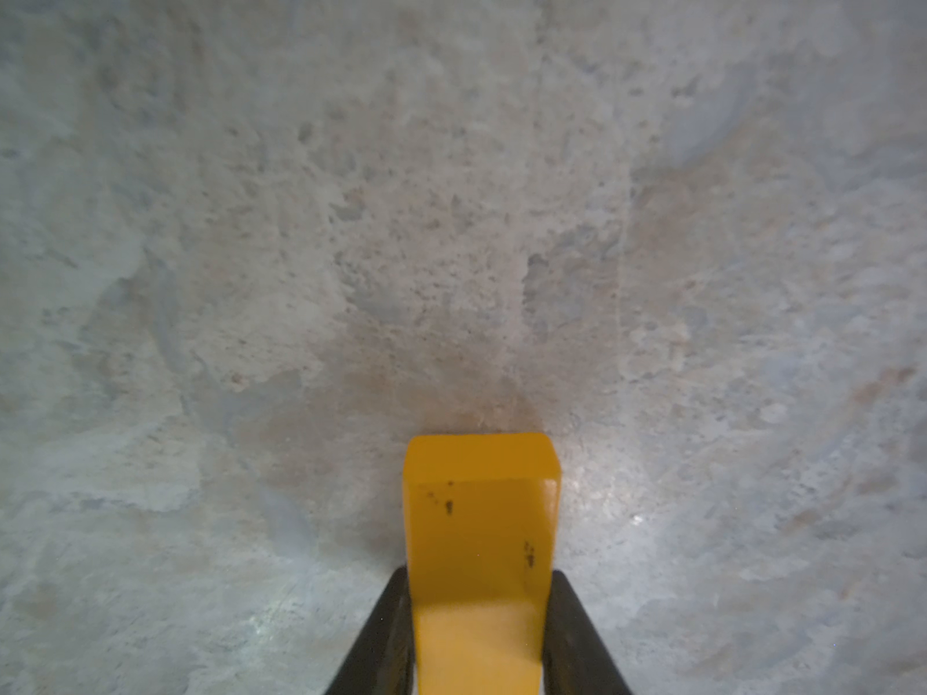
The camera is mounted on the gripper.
Tell me the horizontal and vertical moves to align the end effector with the orange-yellow block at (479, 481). Use cm. Number only. Count left and down as positive.
[0.1, -4.1]
